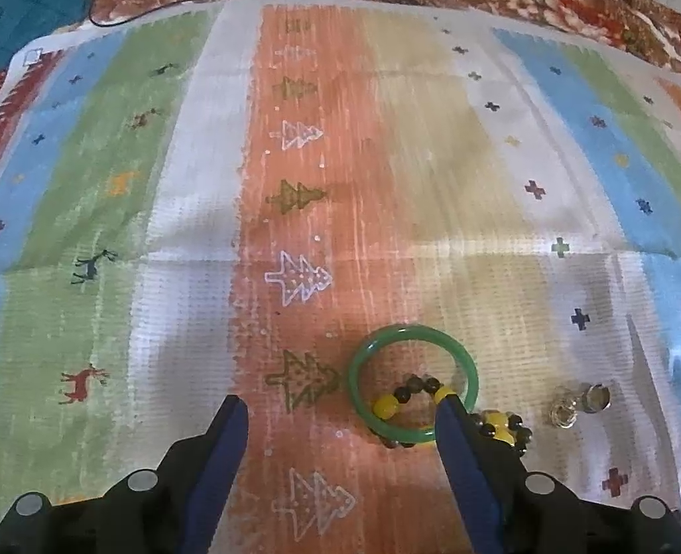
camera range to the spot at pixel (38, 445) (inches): 7.1
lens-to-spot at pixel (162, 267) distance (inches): 9.8
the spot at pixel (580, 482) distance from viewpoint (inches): 7.7
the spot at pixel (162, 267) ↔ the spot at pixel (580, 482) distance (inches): 11.8
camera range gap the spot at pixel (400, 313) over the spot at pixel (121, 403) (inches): 1.7
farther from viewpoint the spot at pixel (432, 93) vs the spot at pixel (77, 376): spot at pixel (432, 93)
